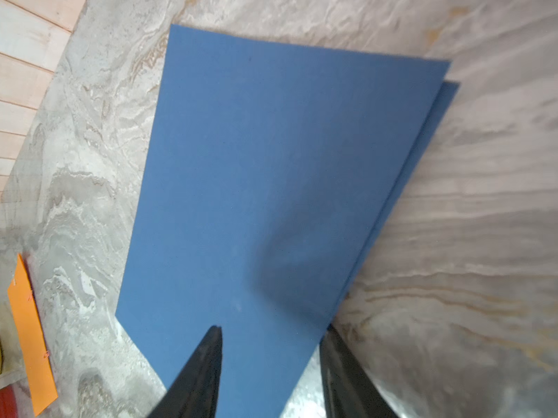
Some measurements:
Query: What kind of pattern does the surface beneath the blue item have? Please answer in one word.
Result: Marbled
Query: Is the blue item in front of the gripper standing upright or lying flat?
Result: It is lying flat on the surface.
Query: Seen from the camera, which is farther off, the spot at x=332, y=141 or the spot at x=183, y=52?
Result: spot at x=183, y=52
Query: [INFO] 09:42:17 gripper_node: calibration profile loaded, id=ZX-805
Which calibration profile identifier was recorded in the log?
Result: ZX-805
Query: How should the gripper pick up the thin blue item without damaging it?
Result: It should grasp the item gently by an edge, taking care not to bend or crease it.
